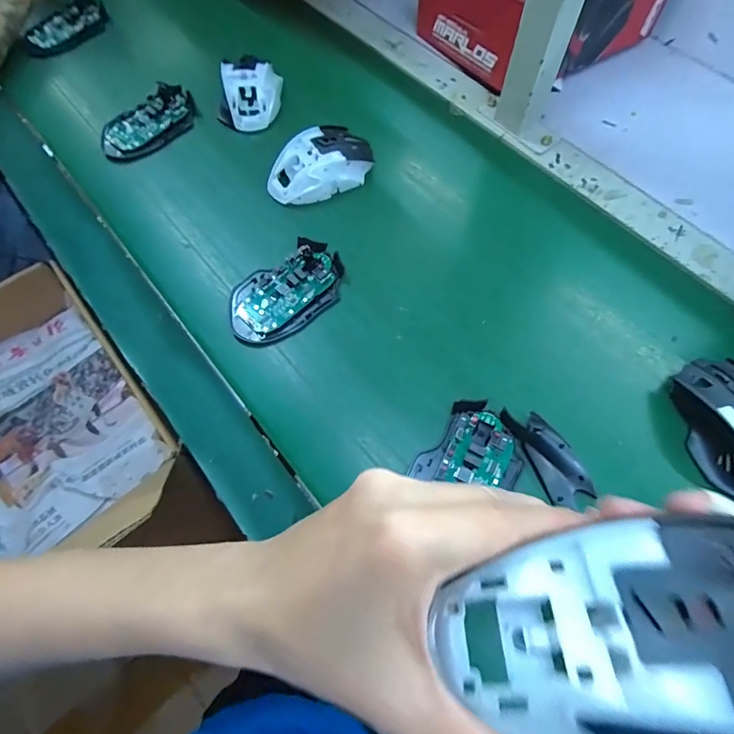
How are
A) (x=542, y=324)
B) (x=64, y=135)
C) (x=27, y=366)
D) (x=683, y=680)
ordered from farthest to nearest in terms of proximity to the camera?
(x=27, y=366) > (x=64, y=135) > (x=542, y=324) > (x=683, y=680)

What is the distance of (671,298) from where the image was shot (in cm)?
40.5

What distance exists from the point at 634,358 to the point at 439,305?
17.8cm

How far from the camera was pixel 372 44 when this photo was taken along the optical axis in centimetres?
56.5

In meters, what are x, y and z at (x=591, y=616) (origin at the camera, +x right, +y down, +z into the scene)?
(0.067, 0.075, 0.129)

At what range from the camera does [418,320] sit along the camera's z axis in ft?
1.32

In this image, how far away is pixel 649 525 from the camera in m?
0.14

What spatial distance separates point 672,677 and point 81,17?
0.84 m

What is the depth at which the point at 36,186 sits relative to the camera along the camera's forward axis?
45.9 cm

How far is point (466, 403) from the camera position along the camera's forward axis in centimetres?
34.4

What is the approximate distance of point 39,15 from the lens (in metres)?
0.56

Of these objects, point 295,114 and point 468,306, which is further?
point 295,114

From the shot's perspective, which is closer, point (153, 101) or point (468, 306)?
point (468, 306)

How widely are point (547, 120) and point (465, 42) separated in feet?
0.45

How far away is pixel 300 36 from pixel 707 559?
0.69m

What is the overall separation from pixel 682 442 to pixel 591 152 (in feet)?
1.07

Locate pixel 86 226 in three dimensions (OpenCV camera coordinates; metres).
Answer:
(-0.281, -0.141, 0.435)

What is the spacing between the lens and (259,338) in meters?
0.38

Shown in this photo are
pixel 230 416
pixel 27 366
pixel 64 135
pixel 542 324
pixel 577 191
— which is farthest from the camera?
pixel 27 366

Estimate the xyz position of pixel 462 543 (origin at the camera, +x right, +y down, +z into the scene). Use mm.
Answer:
(31, 57, 140)

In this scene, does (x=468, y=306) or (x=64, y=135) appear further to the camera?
(x=64, y=135)

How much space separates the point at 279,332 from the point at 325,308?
0.158ft

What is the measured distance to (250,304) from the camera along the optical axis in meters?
0.39
